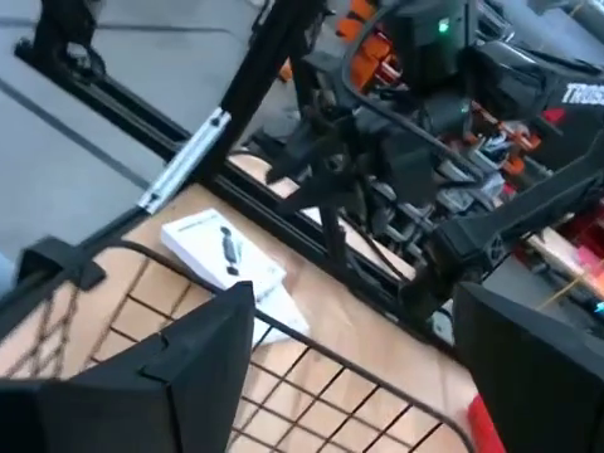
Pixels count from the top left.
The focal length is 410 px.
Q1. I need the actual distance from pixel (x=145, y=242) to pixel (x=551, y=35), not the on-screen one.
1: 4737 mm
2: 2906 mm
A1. 1

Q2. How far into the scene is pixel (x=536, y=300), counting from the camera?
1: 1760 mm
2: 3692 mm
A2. 2

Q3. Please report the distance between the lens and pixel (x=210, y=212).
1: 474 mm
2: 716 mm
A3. 1

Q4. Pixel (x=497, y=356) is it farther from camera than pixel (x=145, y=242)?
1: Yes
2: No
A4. 2

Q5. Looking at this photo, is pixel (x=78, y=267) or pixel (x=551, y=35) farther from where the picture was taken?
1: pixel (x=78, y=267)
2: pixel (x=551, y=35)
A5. 2

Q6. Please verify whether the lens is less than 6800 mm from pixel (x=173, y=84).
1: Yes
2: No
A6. 1

